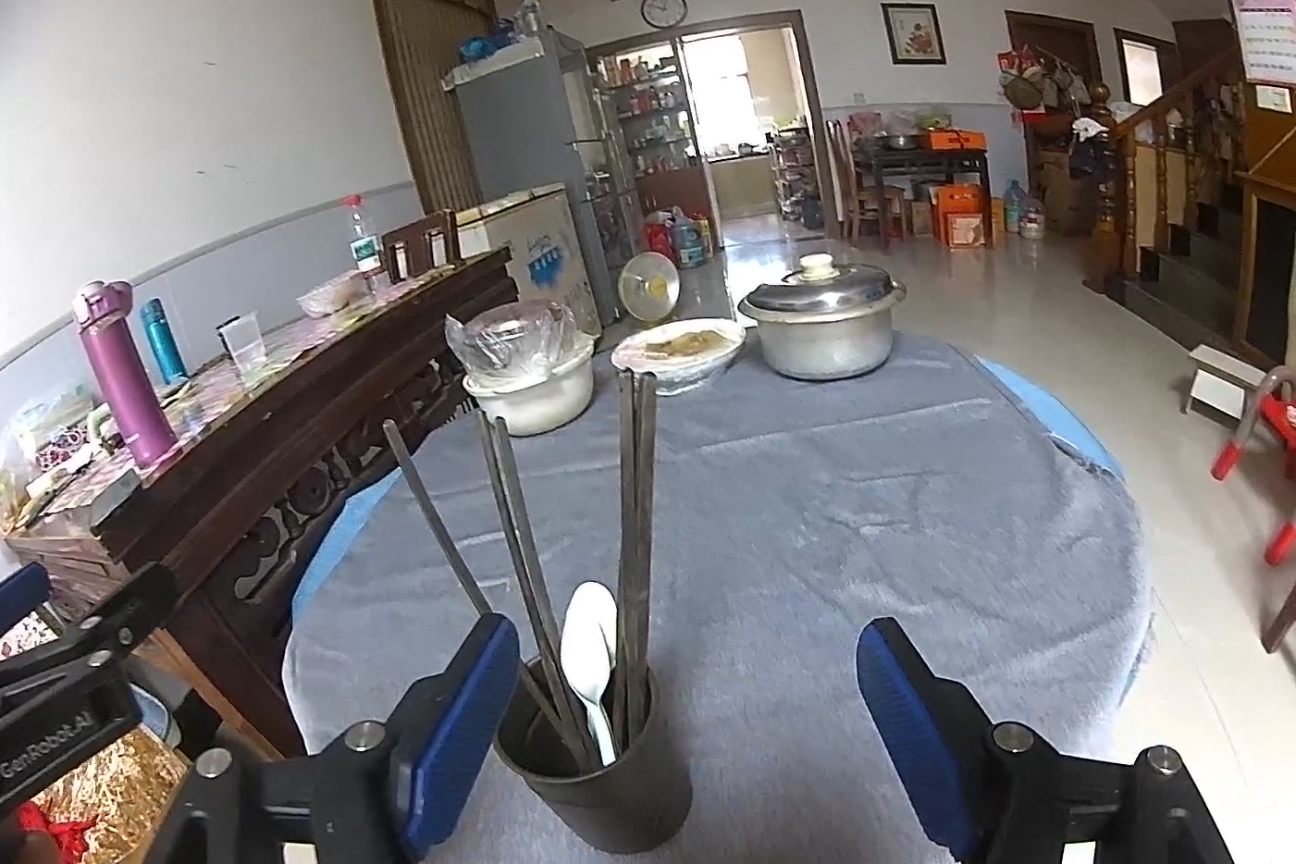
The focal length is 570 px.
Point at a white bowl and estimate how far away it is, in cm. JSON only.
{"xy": [536, 407], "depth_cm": 69.2}
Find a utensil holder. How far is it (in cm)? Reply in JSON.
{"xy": [624, 808], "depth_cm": 22.6}
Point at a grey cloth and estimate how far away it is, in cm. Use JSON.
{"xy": [902, 490], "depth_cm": 47.5}
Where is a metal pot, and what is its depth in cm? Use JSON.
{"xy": [824, 324], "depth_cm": 63.5}
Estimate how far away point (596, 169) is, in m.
3.006
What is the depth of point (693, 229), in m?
4.245
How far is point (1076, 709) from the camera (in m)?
0.260
